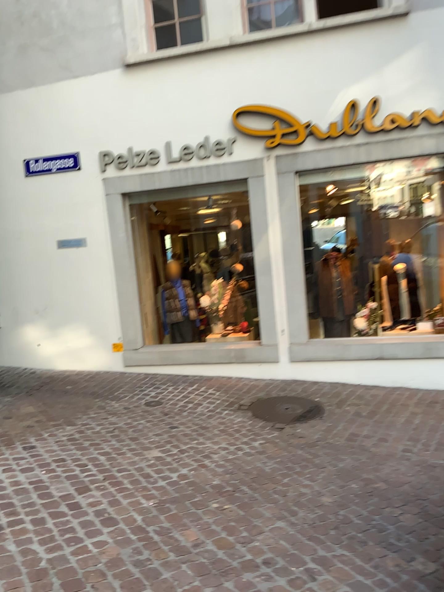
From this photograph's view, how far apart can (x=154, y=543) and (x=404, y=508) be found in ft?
4.76

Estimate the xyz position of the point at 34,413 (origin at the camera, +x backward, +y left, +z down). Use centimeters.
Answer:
(-443, 169, 108)

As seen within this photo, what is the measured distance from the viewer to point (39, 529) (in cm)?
253

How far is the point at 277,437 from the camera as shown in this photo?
13.1 feet

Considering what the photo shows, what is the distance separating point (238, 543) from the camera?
246cm

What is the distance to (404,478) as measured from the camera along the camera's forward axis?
10.7ft

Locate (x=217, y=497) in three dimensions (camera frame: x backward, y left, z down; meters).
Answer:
(-2.94, 0.03, 1.21)

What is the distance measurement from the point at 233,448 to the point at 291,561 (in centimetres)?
143

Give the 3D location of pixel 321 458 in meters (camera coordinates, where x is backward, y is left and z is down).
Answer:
(-3.58, -0.72, 1.19)

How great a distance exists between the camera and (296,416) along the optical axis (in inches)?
178

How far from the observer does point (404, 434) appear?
13.2 ft

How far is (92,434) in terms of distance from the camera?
3.94 meters

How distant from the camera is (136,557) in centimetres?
233

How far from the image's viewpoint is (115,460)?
11.3 feet
